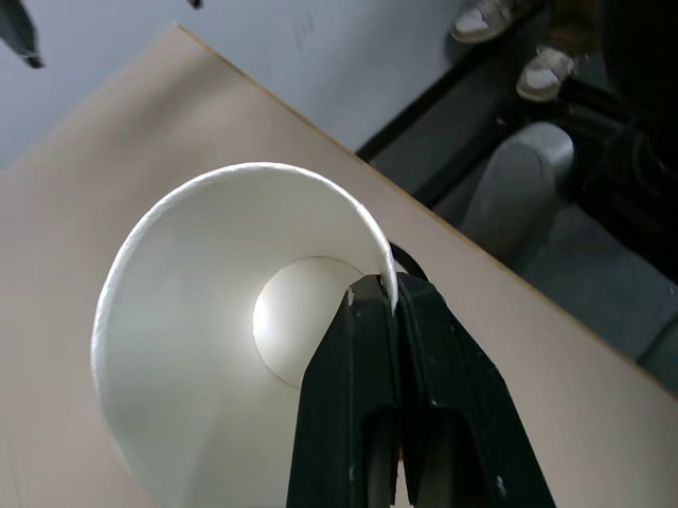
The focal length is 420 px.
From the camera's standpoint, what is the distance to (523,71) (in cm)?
96.3

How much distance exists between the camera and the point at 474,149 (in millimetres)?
968

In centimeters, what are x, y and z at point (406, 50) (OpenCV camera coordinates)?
(15.3, -47.0, 94.7)

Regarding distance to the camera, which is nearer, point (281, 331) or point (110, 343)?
point (110, 343)

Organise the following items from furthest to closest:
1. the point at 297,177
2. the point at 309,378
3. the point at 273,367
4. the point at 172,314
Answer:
the point at 273,367
the point at 172,314
the point at 297,177
the point at 309,378

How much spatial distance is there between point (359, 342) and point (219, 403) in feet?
0.234

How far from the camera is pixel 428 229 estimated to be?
0.314m

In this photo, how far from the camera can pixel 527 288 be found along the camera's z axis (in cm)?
27.5

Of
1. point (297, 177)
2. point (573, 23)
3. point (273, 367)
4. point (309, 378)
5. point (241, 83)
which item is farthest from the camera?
point (573, 23)

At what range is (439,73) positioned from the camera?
3.429ft

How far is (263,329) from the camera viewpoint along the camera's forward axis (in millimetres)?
152

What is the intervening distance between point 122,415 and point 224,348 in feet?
0.144

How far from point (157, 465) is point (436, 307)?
0.231ft

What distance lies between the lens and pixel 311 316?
5.97 inches

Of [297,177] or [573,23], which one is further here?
[573,23]

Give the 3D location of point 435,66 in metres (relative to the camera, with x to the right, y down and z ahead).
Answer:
(0.239, -0.471, 1.027)

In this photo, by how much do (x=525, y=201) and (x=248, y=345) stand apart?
16.04 inches

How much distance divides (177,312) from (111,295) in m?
0.021

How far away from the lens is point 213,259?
0.406 ft

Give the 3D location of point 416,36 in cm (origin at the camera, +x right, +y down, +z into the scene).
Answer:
(17.6, -49.9, 93.9)

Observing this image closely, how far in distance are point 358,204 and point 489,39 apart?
1180mm

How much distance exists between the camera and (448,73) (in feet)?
3.500

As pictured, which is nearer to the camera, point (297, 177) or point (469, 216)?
point (297, 177)
